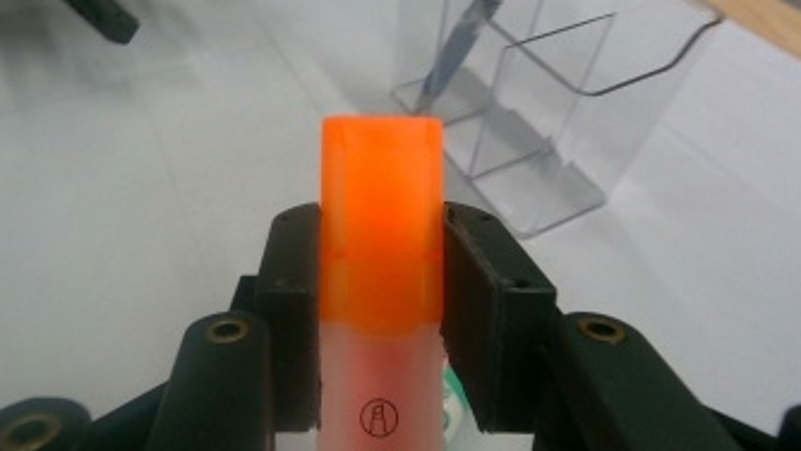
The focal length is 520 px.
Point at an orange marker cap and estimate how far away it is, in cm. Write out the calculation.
Location: (380, 284)
Opposite edges: (381, 118), (381, 332)
Size in pixels = 332 - 118 = 214 px
Actual size ~ 3.9 cm
Depth = focal length * actual size / size in pixels = 520 * 3.9 / 214 = 9.5 cm
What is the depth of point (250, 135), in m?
0.294
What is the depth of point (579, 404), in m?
0.062
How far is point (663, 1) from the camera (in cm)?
20.1
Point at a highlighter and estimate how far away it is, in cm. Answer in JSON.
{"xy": [380, 248], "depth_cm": 9.5}
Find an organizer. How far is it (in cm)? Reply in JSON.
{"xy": [550, 104], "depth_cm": 19.2}
